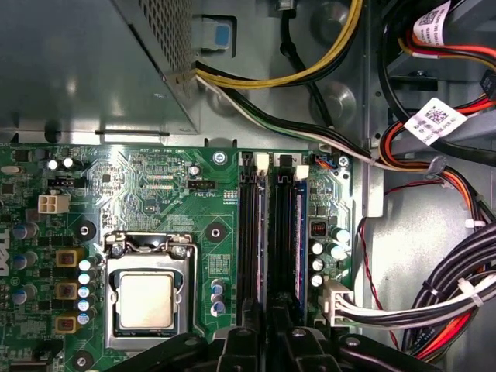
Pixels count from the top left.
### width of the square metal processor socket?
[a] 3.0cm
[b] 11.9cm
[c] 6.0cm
[a]

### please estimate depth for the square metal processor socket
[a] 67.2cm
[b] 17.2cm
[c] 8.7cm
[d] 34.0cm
[b]

